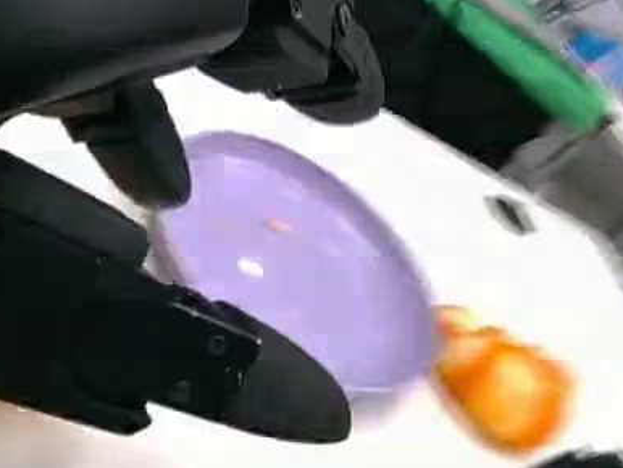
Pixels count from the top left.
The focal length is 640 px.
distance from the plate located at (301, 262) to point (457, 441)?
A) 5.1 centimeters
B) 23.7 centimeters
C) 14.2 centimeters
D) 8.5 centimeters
C) 14.2 centimeters
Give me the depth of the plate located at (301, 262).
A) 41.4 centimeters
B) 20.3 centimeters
A) 41.4 centimeters
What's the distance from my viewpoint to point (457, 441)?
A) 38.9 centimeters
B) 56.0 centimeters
A) 38.9 centimeters
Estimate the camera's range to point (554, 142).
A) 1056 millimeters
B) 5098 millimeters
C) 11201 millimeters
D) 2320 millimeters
A) 1056 millimeters
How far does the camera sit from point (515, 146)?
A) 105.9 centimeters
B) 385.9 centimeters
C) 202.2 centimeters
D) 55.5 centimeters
A) 105.9 centimeters
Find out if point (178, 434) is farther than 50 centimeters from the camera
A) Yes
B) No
B) No
